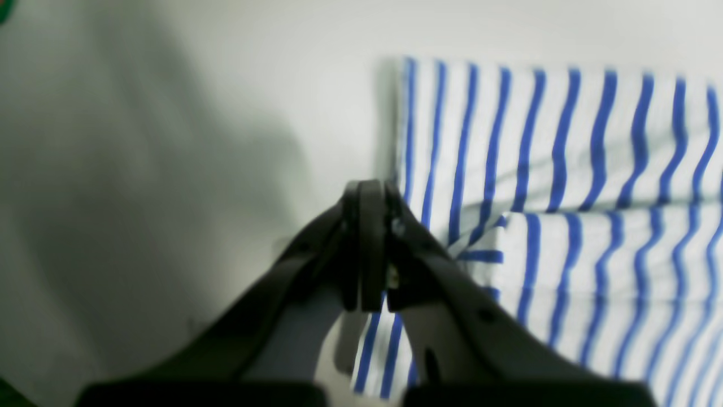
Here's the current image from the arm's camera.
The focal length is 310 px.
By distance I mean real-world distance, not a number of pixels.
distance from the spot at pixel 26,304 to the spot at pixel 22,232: 6.2 cm.
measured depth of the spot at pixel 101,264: 24.1 cm.
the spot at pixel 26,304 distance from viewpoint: 25.4 cm.
